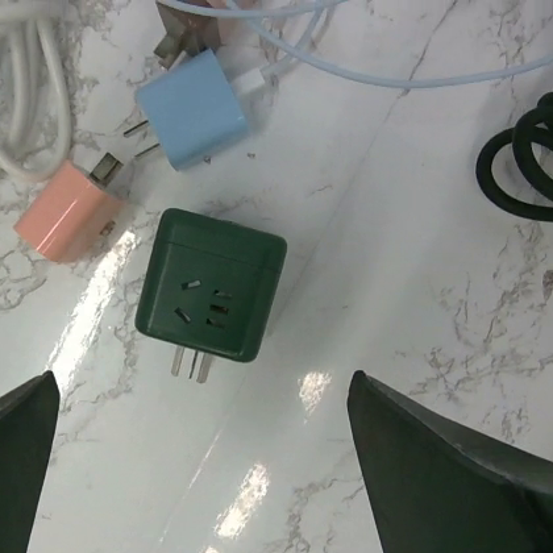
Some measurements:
<question>Would the pink plug sit on the right once the photo is rotated through 180 degrees? Answer in JSON.</question>
<answer>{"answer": "yes"}</answer>
<question>If I poke the pink plug on its left side, will it slide toward the centre of the photo? Answer in JSON.</question>
<answer>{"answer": "yes"}</answer>
<question>Suppose the photo is turned upside down. Does the pink plug end up nearer the bottom than the blue charger? Answer in JSON.</question>
<answer>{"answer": "no"}</answer>
